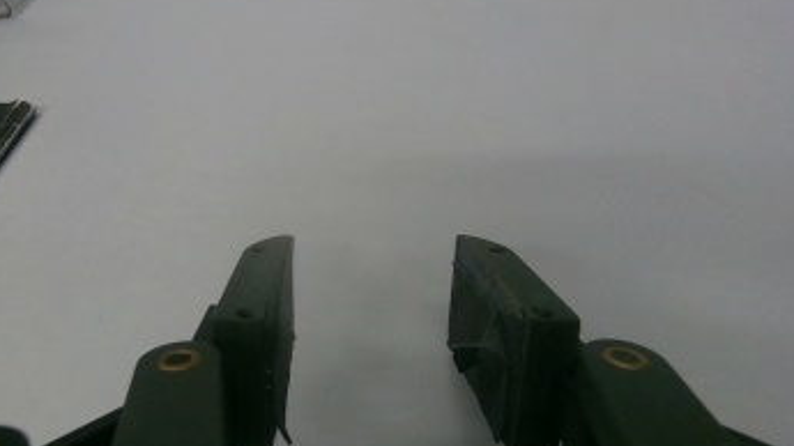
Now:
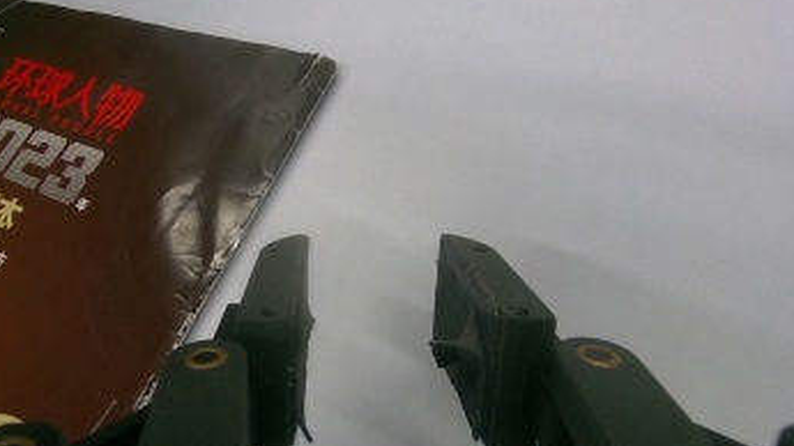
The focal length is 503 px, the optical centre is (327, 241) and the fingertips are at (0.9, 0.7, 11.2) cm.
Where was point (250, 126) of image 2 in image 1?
out of view
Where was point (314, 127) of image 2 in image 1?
[14, 152]
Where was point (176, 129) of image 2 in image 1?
out of view
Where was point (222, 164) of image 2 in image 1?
out of view
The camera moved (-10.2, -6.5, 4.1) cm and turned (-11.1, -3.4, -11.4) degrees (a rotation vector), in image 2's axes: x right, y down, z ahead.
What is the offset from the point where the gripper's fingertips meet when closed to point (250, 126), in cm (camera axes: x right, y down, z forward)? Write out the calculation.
Match in image 1: out of view, so can't triangulate
Depth by eye ≈ 16.3 cm
Right of the camera = (x - centre x) · depth / focal length = (250 - 327) · 16.3 / 503 = -2.5 cm
Down from the camera = (y - centre y) · depth / focal length = (126 - 241) · 16.3 / 503 = -3.7 cm
Offset = (right, down, depth) - fingertips = (-2.5, -3.7, 16.3) - (0.9, 0.7, 11.2) = (-3.4, -4.4, 5.1) cm
Would the fingertips close on that exact spot? no
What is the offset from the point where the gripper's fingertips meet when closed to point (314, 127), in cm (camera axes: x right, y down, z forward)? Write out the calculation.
Match in image 1: (14, 152)
Lens distortion: small
Corrected for the turn = (14, 152) rotated by (11.1, 3.4, 11.4) degrees = (69, -9)
Parallax in x = 69 - 314 = -245 px
Pixels from centre = 69 - 327 = -258 px
Depth = (focal length · move right - pixels from centre · move ahead) / parallax = (503 · (-10.2) - (-258) · 4.1) / (-245) = (-5130.6 - (-1057.8)) / (-245) = -4072.8 / (-245) = 16.6 cm
Right of the camera = (x - centre x) · depth / focal length = (314 - 327) · 16.6 / 503 = -0.4 cm
Down from the camera = (y - centre y) · depth / focal length = (127 - 241) · 16.6 / 503 = -3.8 cm
Offset = (right, down, depth) - fingertips = (-0.4, -3.8, 16.6) - (0.9, 0.7, 11.2) = (-1.3, -4.5, 5.4) cm
Would the fingertips close on that exact spot? no
